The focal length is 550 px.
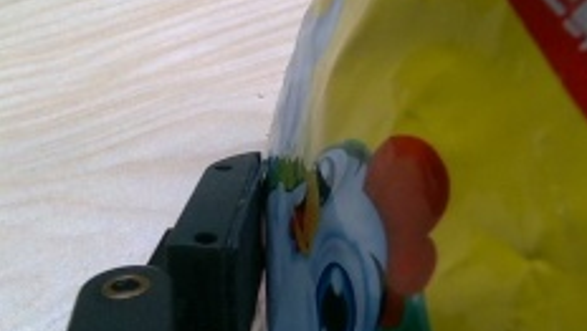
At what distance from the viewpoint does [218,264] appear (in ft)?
0.276

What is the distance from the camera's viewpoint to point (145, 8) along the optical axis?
0.722 feet

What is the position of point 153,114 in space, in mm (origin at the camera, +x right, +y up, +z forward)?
(-46, 16, 185)

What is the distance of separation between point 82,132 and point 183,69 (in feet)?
0.146

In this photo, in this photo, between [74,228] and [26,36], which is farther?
[26,36]

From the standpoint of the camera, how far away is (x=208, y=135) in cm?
18.3

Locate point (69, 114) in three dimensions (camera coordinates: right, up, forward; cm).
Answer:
(-7.0, 1.6, 17.8)

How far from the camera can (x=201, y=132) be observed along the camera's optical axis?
183 mm

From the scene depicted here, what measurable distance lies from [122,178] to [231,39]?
0.260ft

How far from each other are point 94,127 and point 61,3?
6.5cm

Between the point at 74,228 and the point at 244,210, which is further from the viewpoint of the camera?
the point at 74,228

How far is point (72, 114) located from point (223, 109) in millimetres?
48

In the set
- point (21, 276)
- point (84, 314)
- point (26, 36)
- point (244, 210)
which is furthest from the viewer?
point (26, 36)

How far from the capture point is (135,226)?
0.511 feet

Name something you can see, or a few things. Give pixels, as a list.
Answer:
- pouch (578,213)

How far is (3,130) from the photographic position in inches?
6.65

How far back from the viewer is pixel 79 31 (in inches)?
8.02

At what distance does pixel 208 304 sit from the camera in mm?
85
